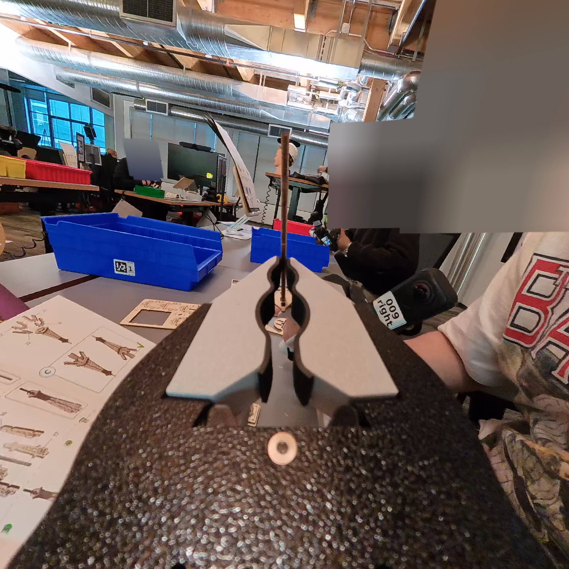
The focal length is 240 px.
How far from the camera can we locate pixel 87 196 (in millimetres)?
3878

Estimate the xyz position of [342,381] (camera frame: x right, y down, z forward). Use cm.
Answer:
(1.6, 2.7, 6.8)

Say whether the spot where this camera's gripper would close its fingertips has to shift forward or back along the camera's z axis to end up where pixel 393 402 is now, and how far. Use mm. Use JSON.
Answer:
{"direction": "back", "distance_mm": 90}

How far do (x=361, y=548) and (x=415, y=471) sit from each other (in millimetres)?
17

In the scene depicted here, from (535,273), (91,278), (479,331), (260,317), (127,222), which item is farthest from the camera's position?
(127,222)

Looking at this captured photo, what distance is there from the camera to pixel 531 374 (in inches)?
10.18

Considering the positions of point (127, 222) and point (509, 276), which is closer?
point (509, 276)

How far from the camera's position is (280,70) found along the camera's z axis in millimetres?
3844

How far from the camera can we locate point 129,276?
0.484 m

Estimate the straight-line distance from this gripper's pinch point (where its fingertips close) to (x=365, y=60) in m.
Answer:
3.892

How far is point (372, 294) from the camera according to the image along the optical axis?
1.146m

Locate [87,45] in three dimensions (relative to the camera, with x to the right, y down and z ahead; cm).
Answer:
(-409.0, -496.4, 495.8)

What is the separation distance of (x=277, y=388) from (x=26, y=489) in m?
0.208

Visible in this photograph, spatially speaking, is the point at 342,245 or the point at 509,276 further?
the point at 342,245

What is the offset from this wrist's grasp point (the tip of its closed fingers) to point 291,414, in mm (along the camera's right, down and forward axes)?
(7, 155, 105)

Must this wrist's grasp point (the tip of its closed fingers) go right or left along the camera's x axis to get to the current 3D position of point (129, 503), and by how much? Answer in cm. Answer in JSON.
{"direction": "left", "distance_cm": 2.8}

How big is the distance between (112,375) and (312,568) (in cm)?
26.1

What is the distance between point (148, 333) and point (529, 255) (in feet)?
1.613

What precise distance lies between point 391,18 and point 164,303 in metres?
4.530

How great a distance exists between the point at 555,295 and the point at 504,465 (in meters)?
0.191

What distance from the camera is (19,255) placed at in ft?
7.275

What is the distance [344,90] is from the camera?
409.4cm

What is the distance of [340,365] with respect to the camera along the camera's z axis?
0.072 metres

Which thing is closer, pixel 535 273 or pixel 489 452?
pixel 535 273

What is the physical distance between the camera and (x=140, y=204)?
10.140 ft

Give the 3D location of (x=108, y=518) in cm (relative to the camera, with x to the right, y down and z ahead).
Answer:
(-3.0, 4.0, 4.1)

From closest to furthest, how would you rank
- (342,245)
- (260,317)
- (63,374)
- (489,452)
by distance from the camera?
1. (260,317)
2. (63,374)
3. (489,452)
4. (342,245)
